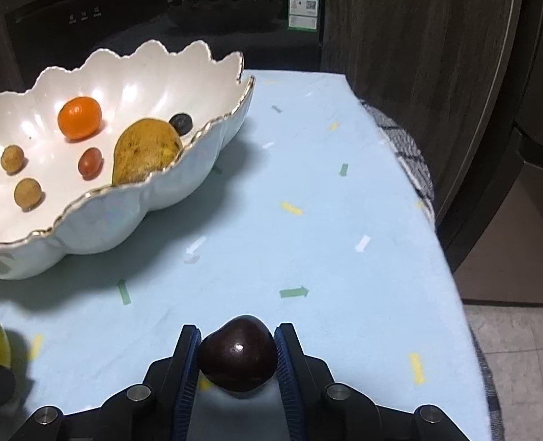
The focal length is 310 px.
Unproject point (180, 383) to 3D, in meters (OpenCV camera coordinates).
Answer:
(-0.025, 0.047, 0.079)

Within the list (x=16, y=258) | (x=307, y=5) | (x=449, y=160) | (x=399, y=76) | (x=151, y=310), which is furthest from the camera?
(x=449, y=160)

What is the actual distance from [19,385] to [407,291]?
0.686 ft

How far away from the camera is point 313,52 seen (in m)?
0.437

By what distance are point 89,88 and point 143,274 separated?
240mm

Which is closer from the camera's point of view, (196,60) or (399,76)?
(196,60)

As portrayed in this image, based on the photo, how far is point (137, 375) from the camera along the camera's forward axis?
0.119 m

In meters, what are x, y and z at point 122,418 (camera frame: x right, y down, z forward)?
(-0.035, 0.047, 0.058)

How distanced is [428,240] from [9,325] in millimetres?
255

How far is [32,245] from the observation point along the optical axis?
0.103 m

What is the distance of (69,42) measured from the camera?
41.3cm

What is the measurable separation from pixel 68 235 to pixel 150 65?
235mm

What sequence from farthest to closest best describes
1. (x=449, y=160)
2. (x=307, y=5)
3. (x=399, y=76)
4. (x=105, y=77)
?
(x=449, y=160) > (x=399, y=76) > (x=307, y=5) > (x=105, y=77)

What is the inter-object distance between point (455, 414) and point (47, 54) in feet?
2.375

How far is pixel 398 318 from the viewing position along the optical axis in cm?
14.1

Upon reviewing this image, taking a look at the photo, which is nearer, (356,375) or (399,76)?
(356,375)

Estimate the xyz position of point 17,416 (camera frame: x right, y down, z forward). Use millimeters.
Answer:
(-121, 93, 90)

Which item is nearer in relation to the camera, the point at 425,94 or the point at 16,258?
the point at 16,258

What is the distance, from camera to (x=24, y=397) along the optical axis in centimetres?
9.9

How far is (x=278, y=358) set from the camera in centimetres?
10.9

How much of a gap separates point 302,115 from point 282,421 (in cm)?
25.4

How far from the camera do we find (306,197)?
0.665ft

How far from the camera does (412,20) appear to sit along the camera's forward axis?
373mm
